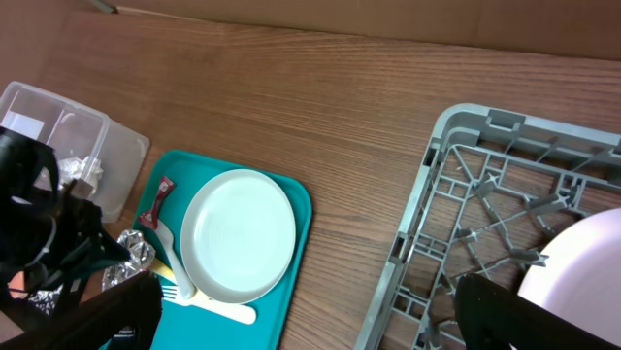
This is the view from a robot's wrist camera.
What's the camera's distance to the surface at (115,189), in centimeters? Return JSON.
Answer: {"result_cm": 52.3}
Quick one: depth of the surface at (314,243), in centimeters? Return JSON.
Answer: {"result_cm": 42.0}
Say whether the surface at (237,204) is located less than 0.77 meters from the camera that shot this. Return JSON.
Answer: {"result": true}
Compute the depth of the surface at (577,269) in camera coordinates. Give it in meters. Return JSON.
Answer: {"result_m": 0.291}
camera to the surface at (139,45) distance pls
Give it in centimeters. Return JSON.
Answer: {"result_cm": 64.5}
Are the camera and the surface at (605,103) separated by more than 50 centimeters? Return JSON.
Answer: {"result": false}
